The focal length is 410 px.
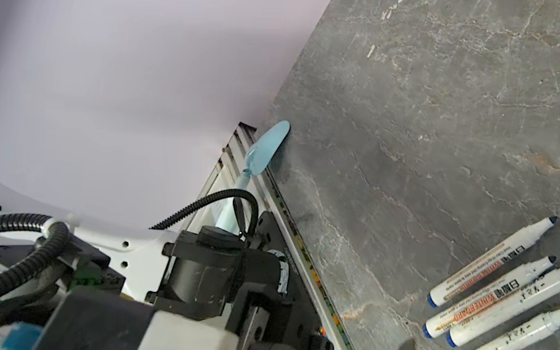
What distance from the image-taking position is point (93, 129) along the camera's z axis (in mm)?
728

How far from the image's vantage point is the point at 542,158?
0.973ft

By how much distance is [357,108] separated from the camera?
1.687 ft

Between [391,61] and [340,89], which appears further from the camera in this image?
[340,89]

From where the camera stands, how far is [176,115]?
2.443ft

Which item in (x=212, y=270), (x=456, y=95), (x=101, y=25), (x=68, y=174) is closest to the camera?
(x=456, y=95)

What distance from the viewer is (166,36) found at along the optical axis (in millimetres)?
668

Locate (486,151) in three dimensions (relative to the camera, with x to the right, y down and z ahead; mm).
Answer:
(185, -20, 340)

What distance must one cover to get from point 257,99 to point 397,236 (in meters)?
0.42

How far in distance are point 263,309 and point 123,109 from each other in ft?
1.92

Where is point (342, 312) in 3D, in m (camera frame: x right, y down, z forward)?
(0.070, 0.136, 0.443)

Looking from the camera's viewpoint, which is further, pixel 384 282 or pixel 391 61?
pixel 391 61

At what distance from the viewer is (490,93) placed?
351 mm

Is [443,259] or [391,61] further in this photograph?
[391,61]

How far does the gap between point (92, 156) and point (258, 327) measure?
630mm

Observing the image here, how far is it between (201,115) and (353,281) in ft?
1.40

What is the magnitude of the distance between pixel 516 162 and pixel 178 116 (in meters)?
0.57

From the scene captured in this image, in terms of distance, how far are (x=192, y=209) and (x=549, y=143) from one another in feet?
1.27

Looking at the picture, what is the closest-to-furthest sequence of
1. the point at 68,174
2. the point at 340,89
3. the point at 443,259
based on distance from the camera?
the point at 443,259, the point at 340,89, the point at 68,174

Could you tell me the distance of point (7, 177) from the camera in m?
0.74

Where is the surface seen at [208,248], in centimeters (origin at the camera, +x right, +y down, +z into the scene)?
(-6.8, 7.1, 46.7)

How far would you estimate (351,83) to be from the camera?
538 mm

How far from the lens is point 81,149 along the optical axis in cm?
74.3
